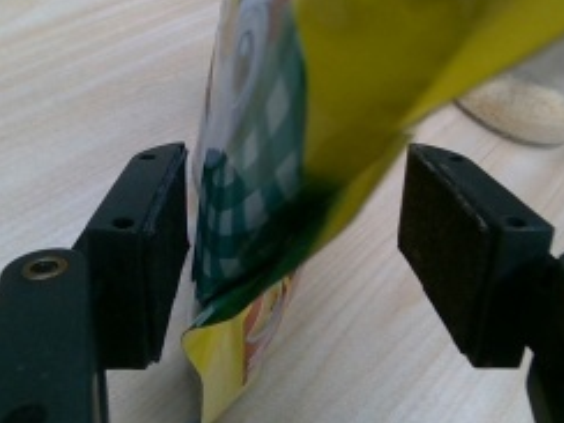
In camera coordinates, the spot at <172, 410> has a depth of 4.6 inches.
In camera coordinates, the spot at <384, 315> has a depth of 5.9 inches.
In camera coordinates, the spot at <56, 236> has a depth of 5.2 inches.
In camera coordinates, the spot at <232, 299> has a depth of 2.7 inches.
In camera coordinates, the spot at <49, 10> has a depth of 7.2 inches.
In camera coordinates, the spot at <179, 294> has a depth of 5.3 inches.
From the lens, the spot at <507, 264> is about 3.1 inches away.
